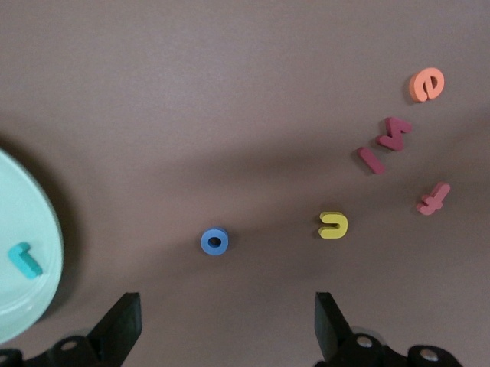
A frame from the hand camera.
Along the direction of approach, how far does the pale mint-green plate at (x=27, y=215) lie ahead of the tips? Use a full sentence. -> The approach depth from the fingertips to the pale mint-green plate at (x=27, y=215) is about 8.5 centimeters.
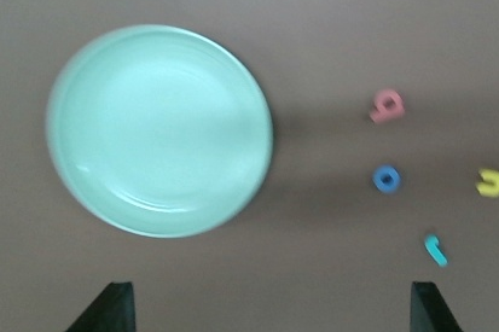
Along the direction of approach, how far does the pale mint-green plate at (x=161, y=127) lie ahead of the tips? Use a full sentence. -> The approach depth from the fingertips to the pale mint-green plate at (x=161, y=127) is about 28.5 centimeters.
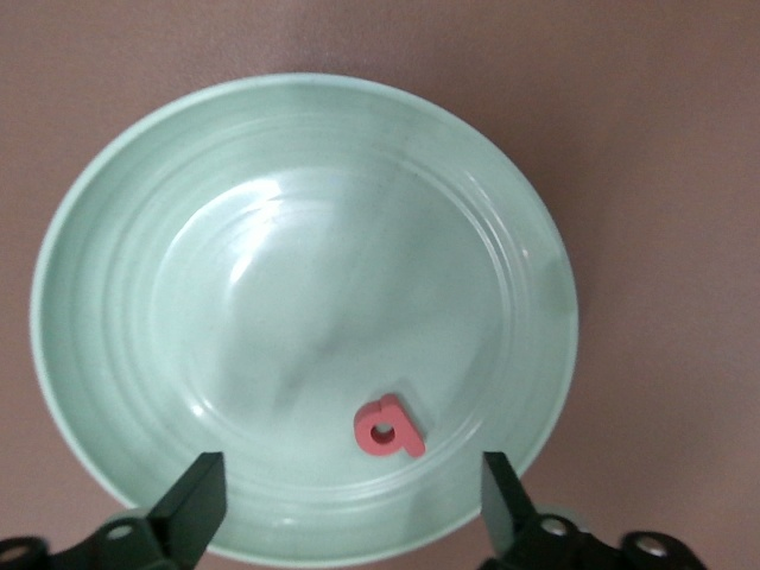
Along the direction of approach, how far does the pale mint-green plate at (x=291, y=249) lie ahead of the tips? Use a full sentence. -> The approach depth from the fingertips to the pale mint-green plate at (x=291, y=249) is about 2.0 centimeters.
